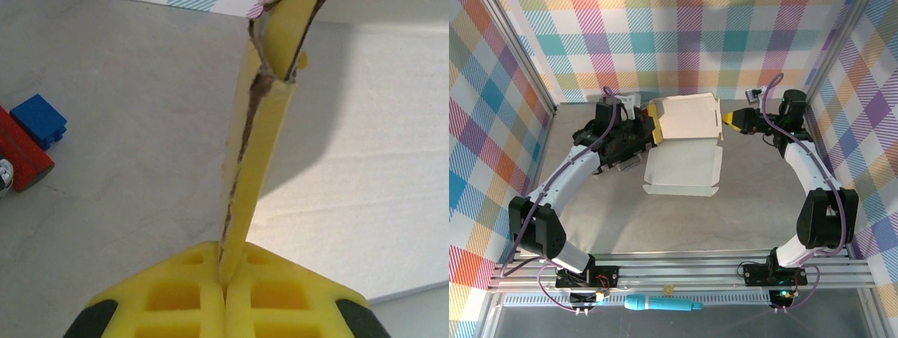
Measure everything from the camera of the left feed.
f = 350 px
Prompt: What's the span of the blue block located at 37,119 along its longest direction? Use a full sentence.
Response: The overall length of the blue block located at 37,119 works out to 48 mm.

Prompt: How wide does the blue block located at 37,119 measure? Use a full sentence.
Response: The breadth of the blue block located at 37,119 is about 34 mm.

